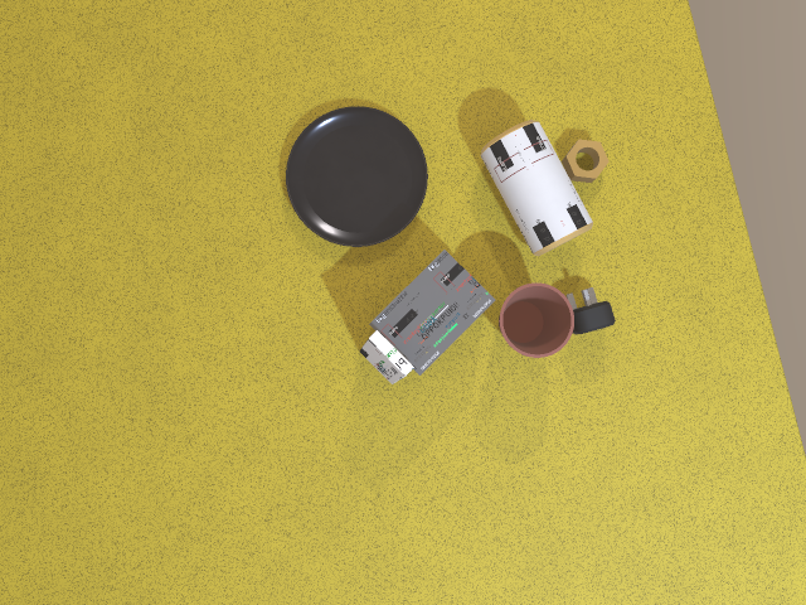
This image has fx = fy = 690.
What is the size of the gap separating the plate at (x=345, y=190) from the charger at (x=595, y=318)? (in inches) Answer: Around 6.9 inches
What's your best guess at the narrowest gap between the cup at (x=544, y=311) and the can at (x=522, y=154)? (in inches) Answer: Around 1.5 inches
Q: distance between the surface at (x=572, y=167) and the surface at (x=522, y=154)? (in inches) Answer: Around 3.0 inches
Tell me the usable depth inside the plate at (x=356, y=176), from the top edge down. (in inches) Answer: Around 0.4 inches
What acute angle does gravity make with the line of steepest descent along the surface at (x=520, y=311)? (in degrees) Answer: Around 90 degrees
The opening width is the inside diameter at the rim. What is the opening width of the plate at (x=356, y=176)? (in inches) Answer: Around 5.7 inches
